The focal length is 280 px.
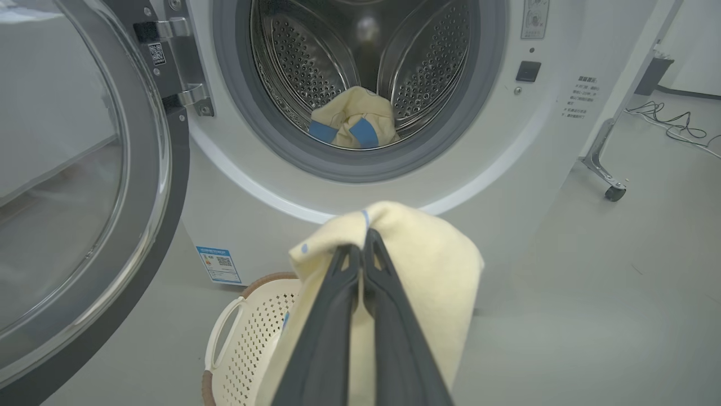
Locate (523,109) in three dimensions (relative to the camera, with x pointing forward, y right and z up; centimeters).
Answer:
(33.5, 20.7, 10.9)

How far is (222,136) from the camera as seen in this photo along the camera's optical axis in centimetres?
39.5

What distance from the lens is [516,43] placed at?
0.298 metres

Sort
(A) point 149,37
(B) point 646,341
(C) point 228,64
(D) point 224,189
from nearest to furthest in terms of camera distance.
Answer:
(A) point 149,37
(C) point 228,64
(D) point 224,189
(B) point 646,341

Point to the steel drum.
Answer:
[292, 56]

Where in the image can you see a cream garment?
(428, 271)

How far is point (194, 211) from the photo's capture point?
466 millimetres

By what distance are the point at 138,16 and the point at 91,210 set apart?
7.39 inches

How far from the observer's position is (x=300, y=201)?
455 mm

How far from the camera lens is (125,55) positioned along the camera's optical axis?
0.188 metres

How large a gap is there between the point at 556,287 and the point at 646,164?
1.025m

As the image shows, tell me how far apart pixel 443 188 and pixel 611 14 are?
0.861 ft

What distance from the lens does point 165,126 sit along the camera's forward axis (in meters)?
0.222

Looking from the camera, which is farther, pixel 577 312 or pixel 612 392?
pixel 577 312

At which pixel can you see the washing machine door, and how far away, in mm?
(163,186), 230 mm

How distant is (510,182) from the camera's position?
379 mm

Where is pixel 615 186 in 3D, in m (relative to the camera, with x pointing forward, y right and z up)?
(0.916, 0.897, 0.037)

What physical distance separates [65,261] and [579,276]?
3.078ft

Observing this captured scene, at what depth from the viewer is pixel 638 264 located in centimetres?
70.9

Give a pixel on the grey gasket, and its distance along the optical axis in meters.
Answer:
(394,170), 0.406 meters

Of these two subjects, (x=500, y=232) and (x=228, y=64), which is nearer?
(x=228, y=64)
